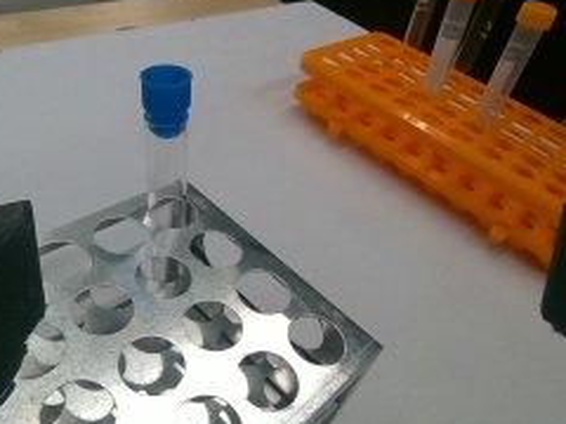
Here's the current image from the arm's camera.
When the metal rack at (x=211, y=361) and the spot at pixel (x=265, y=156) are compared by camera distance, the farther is the spot at pixel (x=265, y=156).
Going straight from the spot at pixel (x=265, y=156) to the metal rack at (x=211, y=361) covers 23 cm.
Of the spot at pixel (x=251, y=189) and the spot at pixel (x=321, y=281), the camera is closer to the spot at pixel (x=321, y=281).
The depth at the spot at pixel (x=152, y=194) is 19 cm.
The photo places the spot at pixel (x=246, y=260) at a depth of 18 cm.
